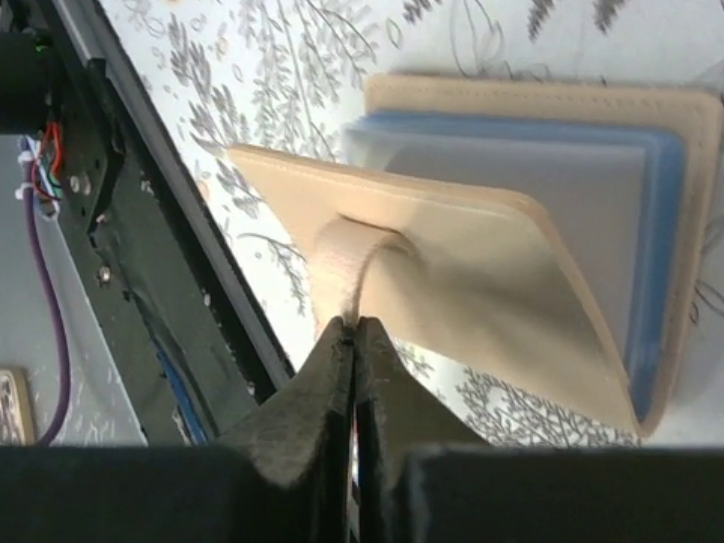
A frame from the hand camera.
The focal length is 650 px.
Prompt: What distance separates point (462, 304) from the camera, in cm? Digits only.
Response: 14.6

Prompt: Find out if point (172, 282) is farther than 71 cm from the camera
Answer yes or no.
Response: no

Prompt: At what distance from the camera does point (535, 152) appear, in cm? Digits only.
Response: 15.4

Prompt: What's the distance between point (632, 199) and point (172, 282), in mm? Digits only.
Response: 248

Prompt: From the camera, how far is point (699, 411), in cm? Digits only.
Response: 14.9

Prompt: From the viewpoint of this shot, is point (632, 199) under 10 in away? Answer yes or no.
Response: yes

